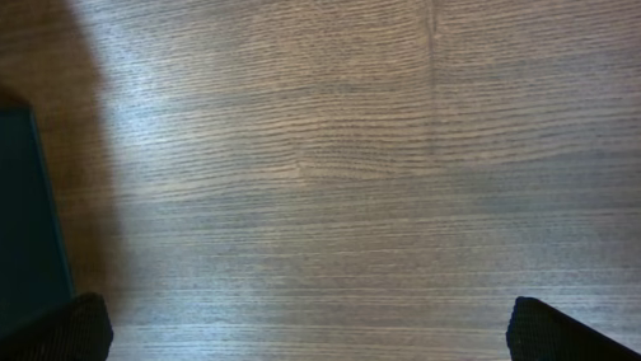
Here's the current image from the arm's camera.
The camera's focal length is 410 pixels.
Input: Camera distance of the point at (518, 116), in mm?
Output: 215 millimetres
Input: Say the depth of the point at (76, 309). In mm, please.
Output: 82 millimetres
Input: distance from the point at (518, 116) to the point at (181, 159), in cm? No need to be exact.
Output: 19 centimetres
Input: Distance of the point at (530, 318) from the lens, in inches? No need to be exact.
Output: 3 inches
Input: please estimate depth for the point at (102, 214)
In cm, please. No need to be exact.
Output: 25 centimetres
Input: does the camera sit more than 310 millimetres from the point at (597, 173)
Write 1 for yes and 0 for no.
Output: 0
